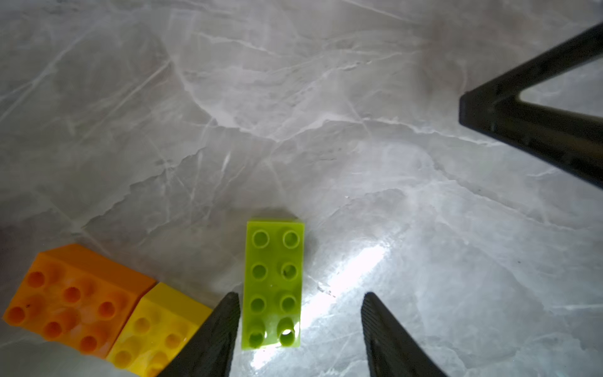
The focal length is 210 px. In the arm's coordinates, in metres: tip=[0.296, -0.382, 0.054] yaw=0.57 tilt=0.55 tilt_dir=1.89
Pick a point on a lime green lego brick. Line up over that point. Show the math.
Lime green lego brick: pixel (274, 283)
Where the gripper would land: (295, 288)
Error right in the image ≈ -0.012 m
Error up in the image ≈ 0.004 m
Image right, in the arm's axes = (cos(yaw), sin(yaw)) = (cos(0.57), sin(0.57)) = (0.842, 0.540)
Image up, in the arm's axes = (-sin(yaw), cos(yaw)) = (-0.540, 0.842)
Move = error right · image right + error up · image up = -0.012 · (0.842, 0.540) + 0.004 · (-0.540, 0.842) = (-0.012, -0.003) m
Goal = tip + move = (0.296, -0.382) + (-0.012, -0.003) = (0.284, -0.385) m
Length of the move = √((-0.012)² + (-0.003)²) = 0.012 m
Already lined up (within 0.02 m)? 0.012 < 0.02, so yes
